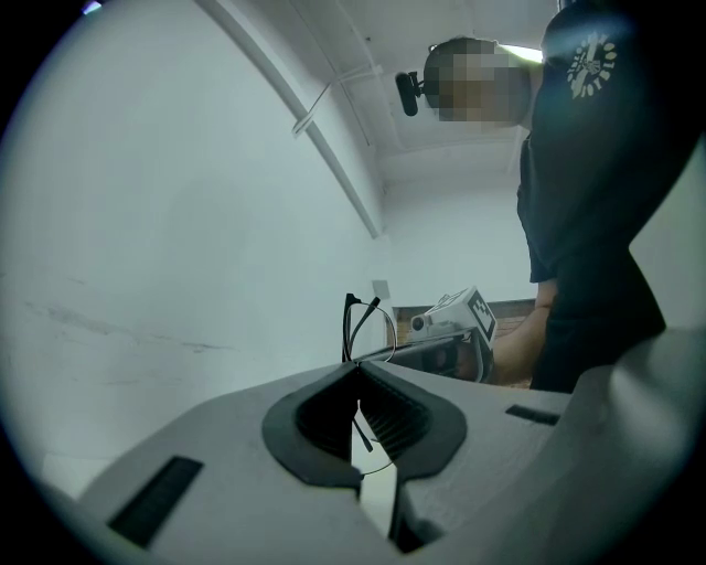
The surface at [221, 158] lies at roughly 13.5 inches from the camera.
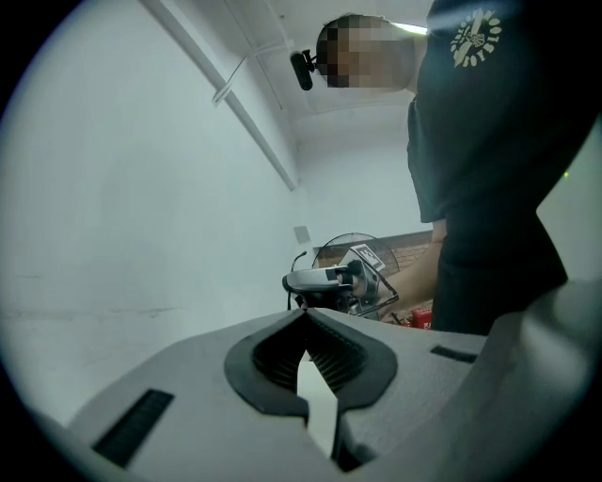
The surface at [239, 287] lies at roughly 24.0 inches from the camera.
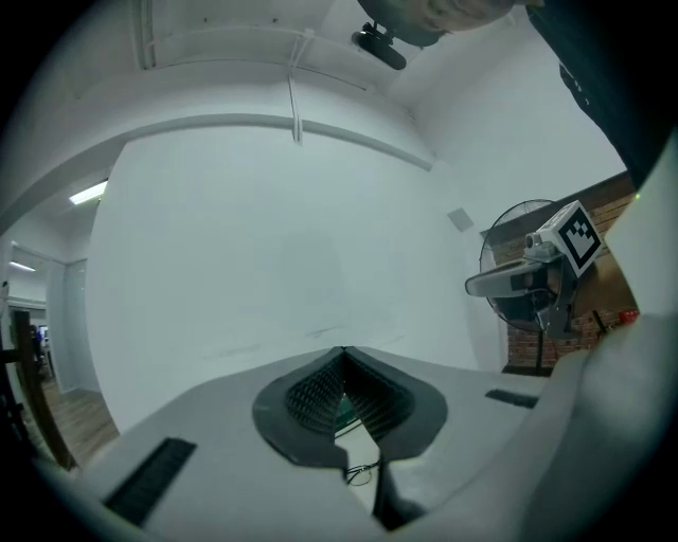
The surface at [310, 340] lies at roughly 21.5 inches from the camera.
